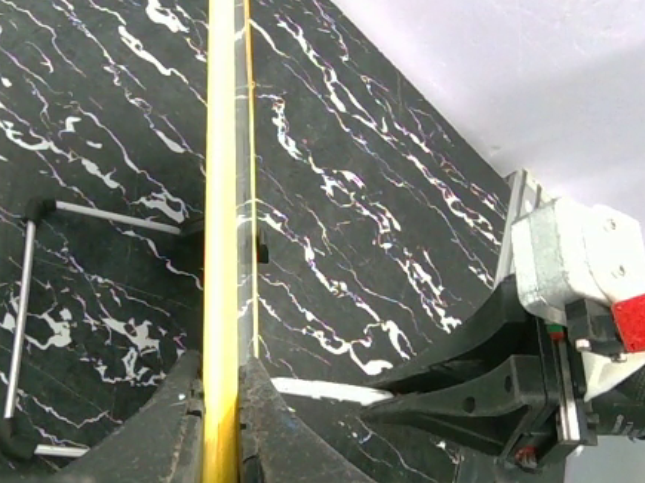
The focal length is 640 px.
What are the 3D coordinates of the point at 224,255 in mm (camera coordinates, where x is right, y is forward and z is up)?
(-20, 127, -3)

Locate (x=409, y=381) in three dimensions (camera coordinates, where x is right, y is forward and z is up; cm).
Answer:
(4.7, 35.8, -7.8)

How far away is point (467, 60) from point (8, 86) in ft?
1.738

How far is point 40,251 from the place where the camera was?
361 mm

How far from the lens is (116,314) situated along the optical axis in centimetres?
37.5

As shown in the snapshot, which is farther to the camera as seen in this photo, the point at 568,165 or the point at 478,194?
the point at 568,165

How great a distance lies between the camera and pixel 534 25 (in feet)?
2.402

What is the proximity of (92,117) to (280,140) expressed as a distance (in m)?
0.178

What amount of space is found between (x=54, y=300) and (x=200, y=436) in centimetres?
29.2

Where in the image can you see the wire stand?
[21, 317]

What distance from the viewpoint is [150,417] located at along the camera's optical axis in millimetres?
96

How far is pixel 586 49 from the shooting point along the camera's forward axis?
73.3 centimetres

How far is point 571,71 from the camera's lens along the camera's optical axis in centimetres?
75.0

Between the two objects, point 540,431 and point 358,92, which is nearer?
point 540,431

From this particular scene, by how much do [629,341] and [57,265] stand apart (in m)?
0.294

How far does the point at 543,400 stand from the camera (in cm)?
27.9

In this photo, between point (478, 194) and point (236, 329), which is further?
point (478, 194)

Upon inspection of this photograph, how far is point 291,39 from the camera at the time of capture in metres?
0.646
